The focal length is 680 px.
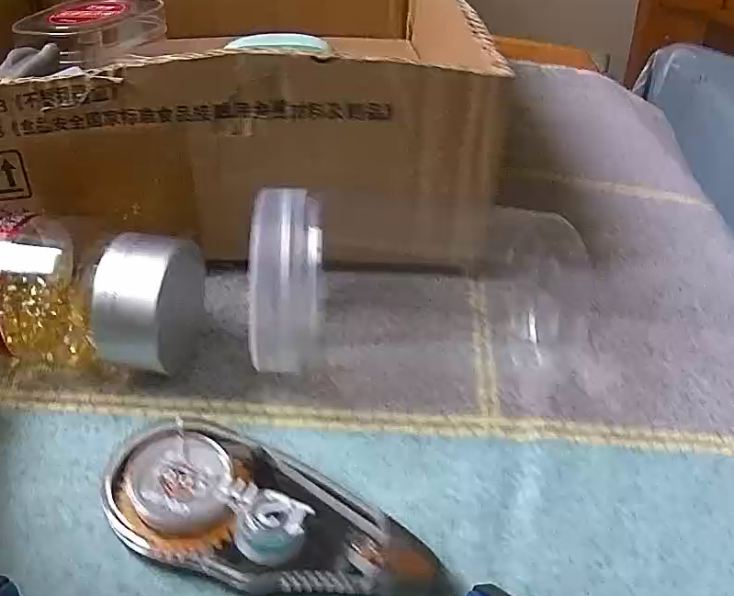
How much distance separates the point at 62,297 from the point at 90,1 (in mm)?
252

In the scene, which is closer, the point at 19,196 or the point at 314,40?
the point at 19,196

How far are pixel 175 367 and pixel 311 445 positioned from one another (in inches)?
1.78

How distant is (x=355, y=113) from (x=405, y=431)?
0.305ft

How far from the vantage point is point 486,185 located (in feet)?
0.711

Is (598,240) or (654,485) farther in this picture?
(598,240)

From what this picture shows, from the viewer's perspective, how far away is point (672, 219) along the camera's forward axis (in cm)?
29.7

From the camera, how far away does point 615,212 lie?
11.58 inches

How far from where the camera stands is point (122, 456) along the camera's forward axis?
158 millimetres

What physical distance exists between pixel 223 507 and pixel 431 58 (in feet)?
0.859

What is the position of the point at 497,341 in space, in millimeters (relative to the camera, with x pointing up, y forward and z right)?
(-13, 221, 43)

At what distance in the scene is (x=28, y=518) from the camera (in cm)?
15.5

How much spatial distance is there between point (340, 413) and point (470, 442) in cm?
3.8

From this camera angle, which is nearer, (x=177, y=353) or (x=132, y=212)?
(x=177, y=353)

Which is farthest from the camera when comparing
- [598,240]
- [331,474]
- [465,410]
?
[598,240]

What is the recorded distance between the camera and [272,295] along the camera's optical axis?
0.171 metres

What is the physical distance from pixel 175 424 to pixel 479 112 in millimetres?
126

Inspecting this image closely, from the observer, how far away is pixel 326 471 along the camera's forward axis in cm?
17.6

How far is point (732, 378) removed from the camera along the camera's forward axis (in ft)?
0.718

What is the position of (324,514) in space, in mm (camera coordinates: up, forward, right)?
(-50, 153, -9)

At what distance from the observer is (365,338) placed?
21.7 centimetres

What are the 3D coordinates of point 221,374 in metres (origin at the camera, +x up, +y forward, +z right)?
(-0.022, 0.200, -0.043)

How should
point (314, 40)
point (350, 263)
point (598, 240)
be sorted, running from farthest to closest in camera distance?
point (314, 40) → point (598, 240) → point (350, 263)
